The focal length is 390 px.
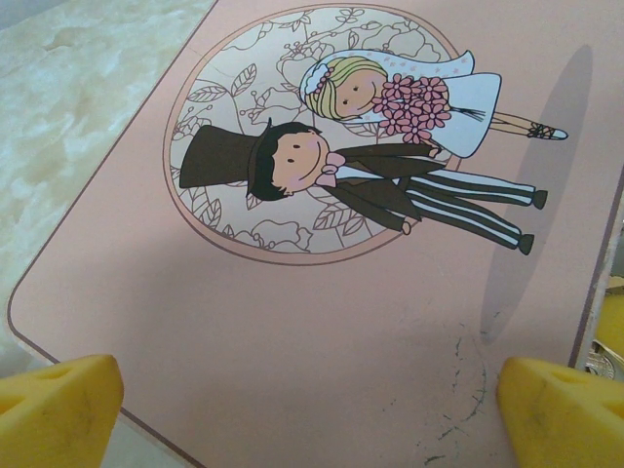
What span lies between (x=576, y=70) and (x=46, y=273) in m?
0.346

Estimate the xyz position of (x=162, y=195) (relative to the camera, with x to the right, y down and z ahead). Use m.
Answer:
(-0.093, -0.027, 0.250)

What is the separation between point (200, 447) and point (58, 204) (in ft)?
0.651

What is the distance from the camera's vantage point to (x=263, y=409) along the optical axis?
187mm

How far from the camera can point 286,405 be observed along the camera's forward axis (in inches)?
7.29

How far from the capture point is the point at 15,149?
0.309 metres

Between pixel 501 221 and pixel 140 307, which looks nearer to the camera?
pixel 501 221

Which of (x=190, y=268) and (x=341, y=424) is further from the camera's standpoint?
(x=190, y=268)

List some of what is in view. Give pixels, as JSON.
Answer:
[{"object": "box lid", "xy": [322, 322]}]

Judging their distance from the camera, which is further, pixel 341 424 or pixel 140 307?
pixel 140 307

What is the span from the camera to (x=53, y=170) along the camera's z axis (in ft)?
0.947

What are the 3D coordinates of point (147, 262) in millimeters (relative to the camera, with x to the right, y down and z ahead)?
(-96, 16, 234)

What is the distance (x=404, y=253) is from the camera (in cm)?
19.7

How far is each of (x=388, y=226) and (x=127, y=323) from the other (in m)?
0.158

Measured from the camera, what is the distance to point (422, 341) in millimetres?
180

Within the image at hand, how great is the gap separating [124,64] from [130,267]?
0.188 m

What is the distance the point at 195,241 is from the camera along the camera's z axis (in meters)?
0.235

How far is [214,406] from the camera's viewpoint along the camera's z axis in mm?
194
